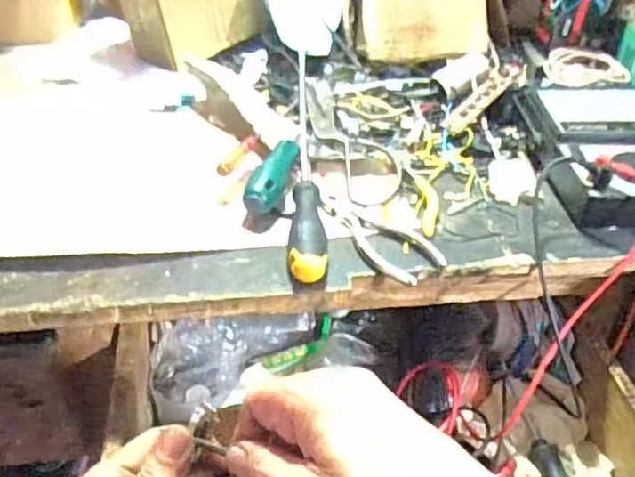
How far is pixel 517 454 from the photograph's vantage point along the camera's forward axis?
1.576 feet

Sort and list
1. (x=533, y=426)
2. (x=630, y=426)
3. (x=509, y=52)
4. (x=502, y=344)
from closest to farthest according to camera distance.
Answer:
(x=630, y=426) < (x=533, y=426) < (x=502, y=344) < (x=509, y=52)

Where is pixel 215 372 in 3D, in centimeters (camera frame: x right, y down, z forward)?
(-8.9, 11.7, 52.7)

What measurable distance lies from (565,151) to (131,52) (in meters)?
0.515

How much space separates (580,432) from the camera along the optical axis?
0.503 metres

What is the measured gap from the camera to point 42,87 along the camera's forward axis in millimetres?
671

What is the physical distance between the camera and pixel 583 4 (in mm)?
651

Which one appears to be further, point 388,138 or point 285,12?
point 285,12

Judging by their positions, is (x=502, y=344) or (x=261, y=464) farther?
(x=502, y=344)

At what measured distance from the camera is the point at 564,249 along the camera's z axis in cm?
45.7

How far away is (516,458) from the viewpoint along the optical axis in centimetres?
47.9

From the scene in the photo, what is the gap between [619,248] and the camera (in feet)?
1.514

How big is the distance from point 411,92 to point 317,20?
0.183m

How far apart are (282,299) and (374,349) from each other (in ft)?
0.570

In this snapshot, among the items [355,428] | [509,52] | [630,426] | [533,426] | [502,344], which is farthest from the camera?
[509,52]

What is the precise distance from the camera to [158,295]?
415mm

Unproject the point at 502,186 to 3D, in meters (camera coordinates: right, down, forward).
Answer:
(0.160, -0.045, 0.525)

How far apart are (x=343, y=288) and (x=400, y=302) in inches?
3.73

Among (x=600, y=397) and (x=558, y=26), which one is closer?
(x=600, y=397)

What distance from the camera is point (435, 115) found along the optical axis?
608 millimetres

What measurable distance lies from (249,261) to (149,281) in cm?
7.2

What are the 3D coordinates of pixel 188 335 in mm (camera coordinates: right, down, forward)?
(-115, 86, 536)

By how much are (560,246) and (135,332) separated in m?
0.351
